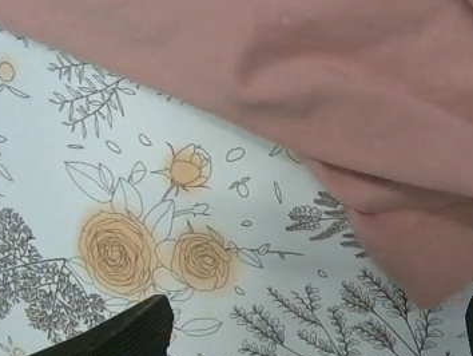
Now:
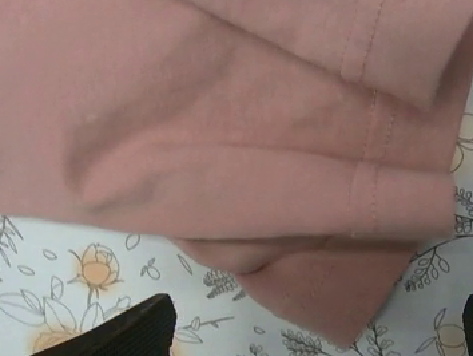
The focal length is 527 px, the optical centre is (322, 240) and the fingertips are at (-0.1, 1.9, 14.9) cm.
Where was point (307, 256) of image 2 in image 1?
[423, 216]
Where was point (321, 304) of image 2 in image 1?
[420, 263]
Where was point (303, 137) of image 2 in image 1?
[464, 108]
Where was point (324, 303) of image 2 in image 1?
[423, 263]
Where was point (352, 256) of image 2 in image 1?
[462, 230]
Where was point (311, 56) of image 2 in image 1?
out of view
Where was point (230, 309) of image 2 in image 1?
[303, 247]
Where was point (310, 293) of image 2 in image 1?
[415, 250]
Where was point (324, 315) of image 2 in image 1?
[418, 274]
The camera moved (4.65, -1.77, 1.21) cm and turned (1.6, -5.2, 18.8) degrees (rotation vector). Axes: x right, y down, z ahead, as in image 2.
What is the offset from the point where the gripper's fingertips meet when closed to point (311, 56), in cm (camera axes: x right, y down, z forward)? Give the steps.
Match in image 1: out of view, so can't triangulate
Depth by eye ≈ 14.2 cm
Right of the camera = (x - centre x) * depth / focal length = (311 - 322) * 14.2 / 527 = -0.3 cm
Down from the camera = (y - centre y) * depth / focal length = (56 - 240) * 14.2 / 527 = -5.0 cm
Offset = (right, down, depth) - fingertips = (-0.3, -5.0, 14.2) - (-0.1, 1.9, 14.9) = (-0.2, -6.9, -0.7) cm
Would closing now pinch that exact spot? no
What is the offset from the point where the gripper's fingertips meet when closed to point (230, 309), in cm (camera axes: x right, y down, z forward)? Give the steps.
Match in image 1: (303, 247)
Lens distortion: small
Without the rotation = (303, 247) rotated by (-1.6, 5.2, -18.8) degrees = (356, 259)
Disparity in x = 356 - 230 = 126 px
Pixels from centre = 356 - 322 = 34 px
Depth = (focal length * move right - pixels from centre * move ahead) / disparity = (527 * 4.65 - 34 * 1.21) / 126 = (2450.55 - 41.14) / 126 = 2409.41 / 126 = 19.1 cm
Right of the camera = (x - centre x) * depth / focal length = (230 - 322) * 19.1 / 527 = -3.3 cm
Down from the camera = (y - centre y) * depth / focal length = (309 - 240) * 19.1 / 527 = 2.5 cm
Offset = (right, down, depth) - fingertips = (-3.3, 2.5, 19.1) - (-0.1, 1.9, 14.9) = (-3.2, 0.6, 4.2) cm
Would closing now pinch that exact spot? no
